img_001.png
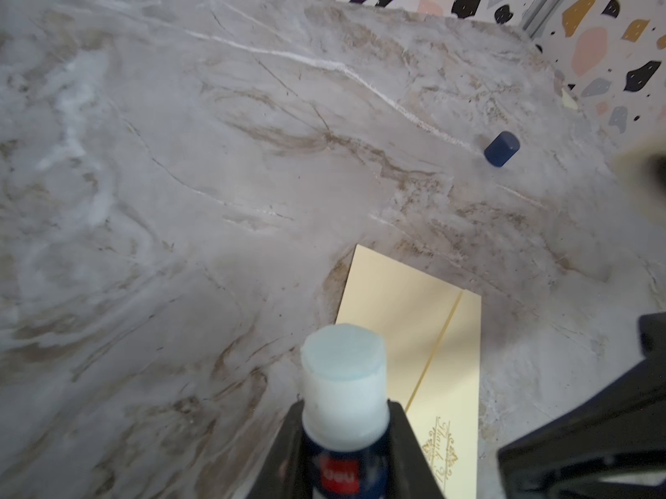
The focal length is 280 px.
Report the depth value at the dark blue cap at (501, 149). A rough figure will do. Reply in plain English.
In this image, the depth of the dark blue cap at (501, 149) is roughly 288 millimetres.
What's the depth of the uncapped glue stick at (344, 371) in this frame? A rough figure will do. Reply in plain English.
Measured from the camera, the uncapped glue stick at (344, 371) is 67 millimetres away.
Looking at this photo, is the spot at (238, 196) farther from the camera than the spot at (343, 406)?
Yes.
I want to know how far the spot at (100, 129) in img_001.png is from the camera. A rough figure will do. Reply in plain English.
From where the picture was taken, the spot at (100, 129) in img_001.png is about 201 millimetres away.
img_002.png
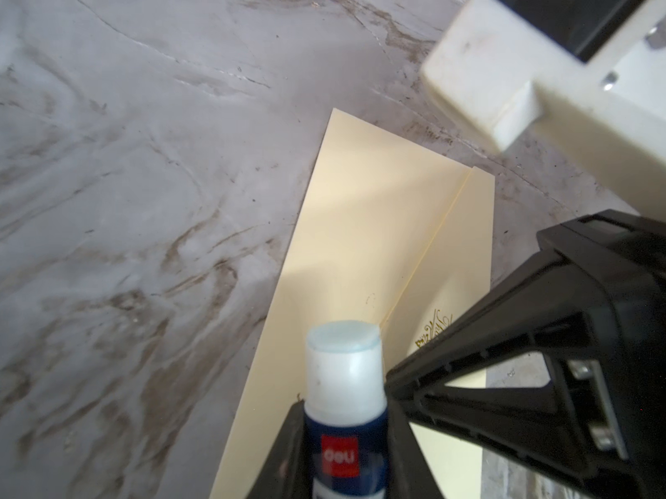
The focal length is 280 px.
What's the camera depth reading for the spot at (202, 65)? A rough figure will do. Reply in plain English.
The spot at (202, 65) sits 158 millimetres from the camera.
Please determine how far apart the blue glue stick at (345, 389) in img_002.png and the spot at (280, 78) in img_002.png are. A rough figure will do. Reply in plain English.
The blue glue stick at (345, 389) in img_002.png and the spot at (280, 78) in img_002.png are 160 millimetres apart.
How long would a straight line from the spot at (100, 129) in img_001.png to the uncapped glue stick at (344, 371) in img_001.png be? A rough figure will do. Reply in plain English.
The actual distance between the spot at (100, 129) in img_001.png and the uncapped glue stick at (344, 371) in img_001.png is close to 231 millimetres.
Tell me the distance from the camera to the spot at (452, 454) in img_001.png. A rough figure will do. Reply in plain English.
The spot at (452, 454) in img_001.png sits 163 millimetres from the camera.
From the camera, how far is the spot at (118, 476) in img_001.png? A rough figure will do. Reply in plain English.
From the lens, the spot at (118, 476) in img_001.png is about 128 millimetres away.
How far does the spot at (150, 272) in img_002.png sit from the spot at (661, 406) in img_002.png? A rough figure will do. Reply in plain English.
The segment joining the spot at (661, 406) in img_002.png and the spot at (150, 272) in img_002.png has a length of 165 millimetres.
